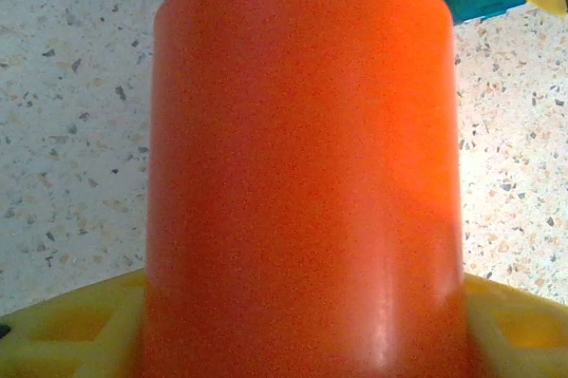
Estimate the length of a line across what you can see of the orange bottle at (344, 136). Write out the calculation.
Physical span ≈ 4.8 cm
Opposite edges: (151, 136), (457, 136)
Span in pixels = 457 - 151 = 306 px
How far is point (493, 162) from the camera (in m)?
0.150
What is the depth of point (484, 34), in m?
0.147
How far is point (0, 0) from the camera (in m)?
0.112
